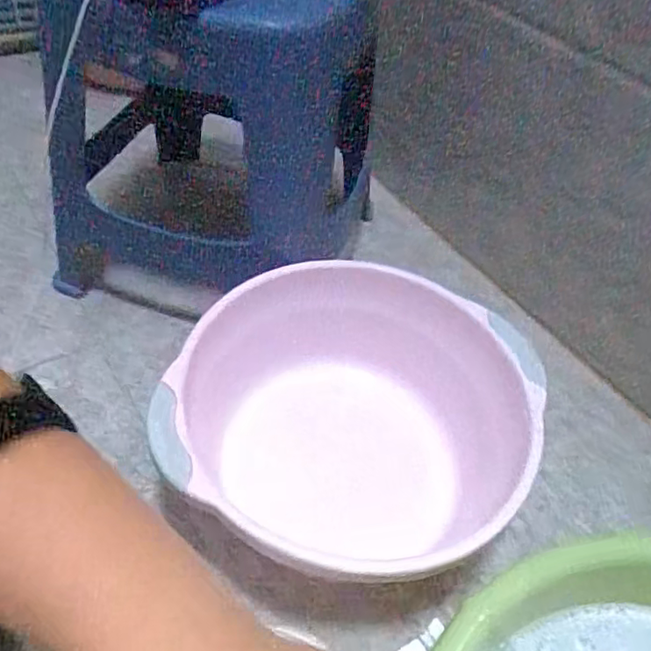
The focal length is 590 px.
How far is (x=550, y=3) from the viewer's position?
0.468 metres

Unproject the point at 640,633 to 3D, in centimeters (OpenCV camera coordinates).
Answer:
(21.0, 20.5, 39.4)

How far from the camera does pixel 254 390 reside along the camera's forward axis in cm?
57.8

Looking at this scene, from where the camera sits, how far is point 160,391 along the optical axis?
16.84 inches

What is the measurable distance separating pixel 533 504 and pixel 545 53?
400 millimetres

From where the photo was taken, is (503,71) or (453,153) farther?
(453,153)

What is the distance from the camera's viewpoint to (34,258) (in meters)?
0.765

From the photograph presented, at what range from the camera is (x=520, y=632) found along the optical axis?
387 millimetres

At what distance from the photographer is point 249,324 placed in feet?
1.806

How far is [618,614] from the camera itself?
40.0 centimetres

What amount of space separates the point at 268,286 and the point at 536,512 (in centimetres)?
31.4

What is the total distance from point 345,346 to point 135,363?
21.8cm

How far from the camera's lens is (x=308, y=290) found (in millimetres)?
543

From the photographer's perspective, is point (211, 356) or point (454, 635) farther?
point (211, 356)

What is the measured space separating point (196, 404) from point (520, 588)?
0.281 meters

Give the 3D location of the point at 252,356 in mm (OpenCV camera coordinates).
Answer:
(-70, 30, 568)

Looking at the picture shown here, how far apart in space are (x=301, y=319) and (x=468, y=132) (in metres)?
0.282

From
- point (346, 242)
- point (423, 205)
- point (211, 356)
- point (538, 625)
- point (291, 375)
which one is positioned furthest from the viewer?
point (346, 242)

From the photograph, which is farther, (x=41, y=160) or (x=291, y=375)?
(x=41, y=160)

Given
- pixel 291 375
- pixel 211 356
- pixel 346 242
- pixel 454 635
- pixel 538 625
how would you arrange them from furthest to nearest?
pixel 346 242 → pixel 291 375 → pixel 211 356 → pixel 538 625 → pixel 454 635

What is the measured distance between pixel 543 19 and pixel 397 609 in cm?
49.1

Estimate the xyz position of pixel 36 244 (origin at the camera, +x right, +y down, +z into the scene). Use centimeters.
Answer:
(-36.8, -10.3, 75.5)

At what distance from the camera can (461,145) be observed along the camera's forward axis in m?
0.655
